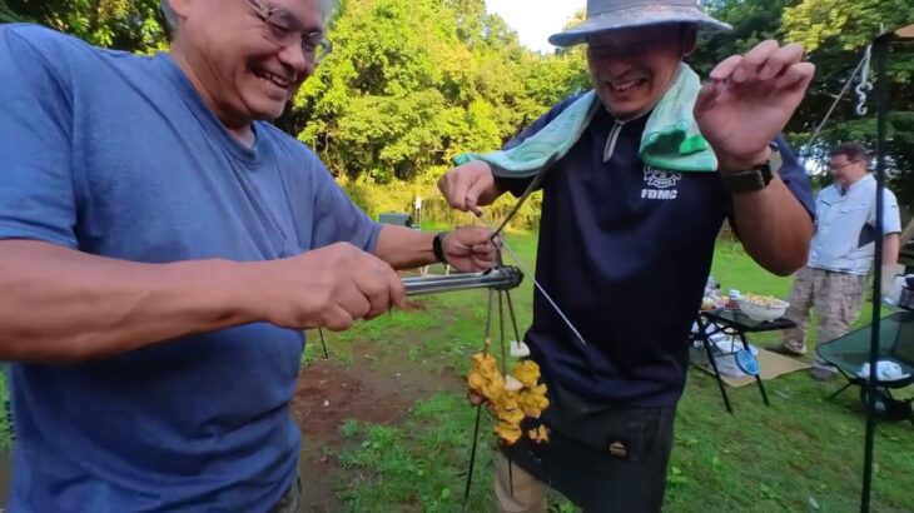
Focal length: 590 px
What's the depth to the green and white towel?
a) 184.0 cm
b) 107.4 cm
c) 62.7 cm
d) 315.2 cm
b
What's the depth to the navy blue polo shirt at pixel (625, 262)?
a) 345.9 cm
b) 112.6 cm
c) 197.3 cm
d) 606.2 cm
b
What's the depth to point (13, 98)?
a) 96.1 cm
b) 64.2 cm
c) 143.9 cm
b
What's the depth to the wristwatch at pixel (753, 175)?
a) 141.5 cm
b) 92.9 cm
b
